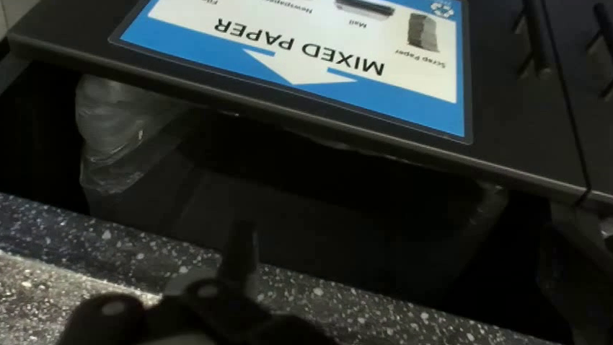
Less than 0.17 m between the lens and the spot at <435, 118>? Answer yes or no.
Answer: No.
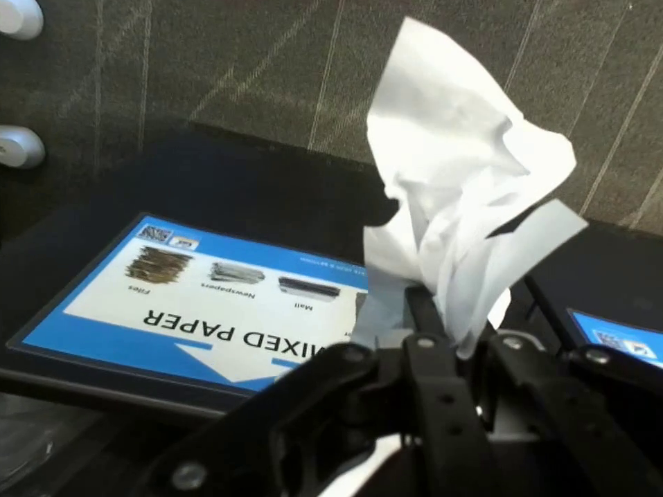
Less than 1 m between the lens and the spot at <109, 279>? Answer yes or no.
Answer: Yes.
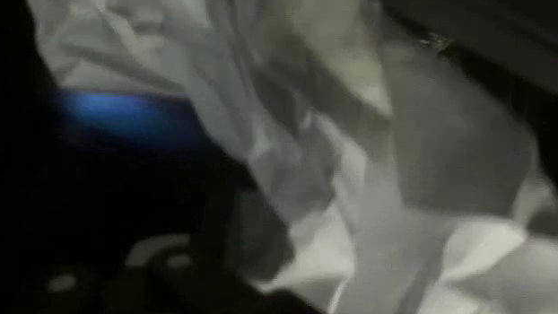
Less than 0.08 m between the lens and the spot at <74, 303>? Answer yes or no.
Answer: No.
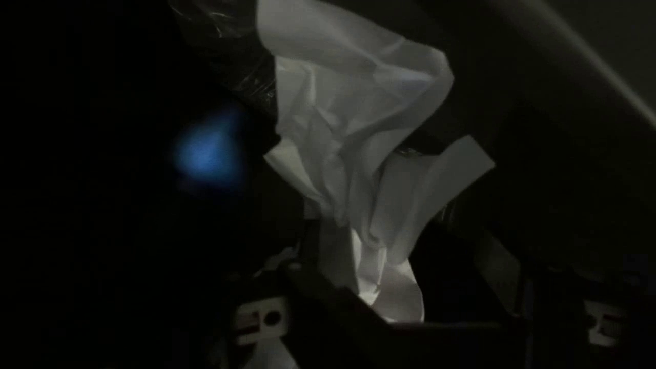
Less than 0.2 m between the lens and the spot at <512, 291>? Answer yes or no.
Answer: Yes.
